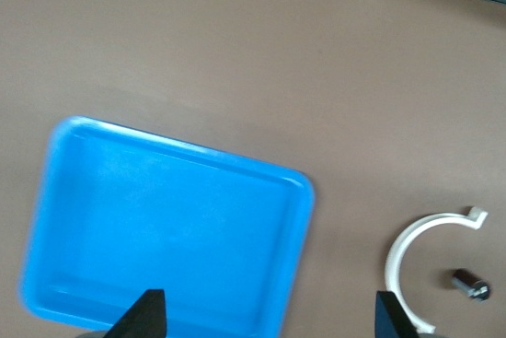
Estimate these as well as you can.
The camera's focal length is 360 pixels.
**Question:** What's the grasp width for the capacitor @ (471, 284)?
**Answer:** Looks like 1.2 in.

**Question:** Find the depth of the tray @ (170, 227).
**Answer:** Around 18.8 in.

